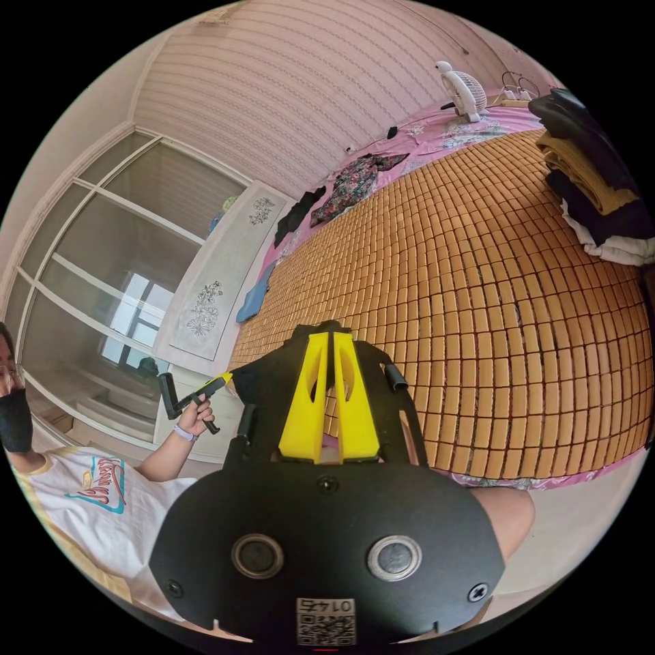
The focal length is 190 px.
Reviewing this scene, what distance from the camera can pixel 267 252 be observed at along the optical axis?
1526 millimetres

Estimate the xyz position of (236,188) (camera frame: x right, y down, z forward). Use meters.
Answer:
(-0.975, -1.546, 1.559)

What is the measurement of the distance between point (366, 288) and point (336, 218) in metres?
0.55

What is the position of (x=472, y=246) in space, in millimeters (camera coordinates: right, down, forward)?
(280, -167, 283)

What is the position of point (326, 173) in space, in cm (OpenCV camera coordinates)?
(-1.0, -153.6, 146.3)

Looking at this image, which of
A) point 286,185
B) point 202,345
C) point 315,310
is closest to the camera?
point 315,310

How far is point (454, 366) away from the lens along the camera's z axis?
25.1 cm

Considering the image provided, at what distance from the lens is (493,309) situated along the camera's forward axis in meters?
0.23

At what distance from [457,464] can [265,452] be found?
0.28 metres

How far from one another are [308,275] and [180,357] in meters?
1.07

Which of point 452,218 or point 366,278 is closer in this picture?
point 452,218

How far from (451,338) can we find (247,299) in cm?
126.4

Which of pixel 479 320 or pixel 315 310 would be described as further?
pixel 315 310

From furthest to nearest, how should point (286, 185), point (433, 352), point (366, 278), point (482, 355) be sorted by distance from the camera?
1. point (286, 185)
2. point (366, 278)
3. point (433, 352)
4. point (482, 355)

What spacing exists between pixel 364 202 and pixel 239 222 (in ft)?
4.15

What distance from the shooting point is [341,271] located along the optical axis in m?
0.60

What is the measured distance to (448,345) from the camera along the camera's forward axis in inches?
10.60

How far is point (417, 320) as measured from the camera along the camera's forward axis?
332 millimetres

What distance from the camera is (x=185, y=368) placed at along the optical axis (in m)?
1.11

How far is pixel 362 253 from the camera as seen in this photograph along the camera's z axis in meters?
0.55

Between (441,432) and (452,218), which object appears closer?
(441,432)

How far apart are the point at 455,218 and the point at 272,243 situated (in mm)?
1555

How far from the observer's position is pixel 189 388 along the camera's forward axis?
1213 millimetres
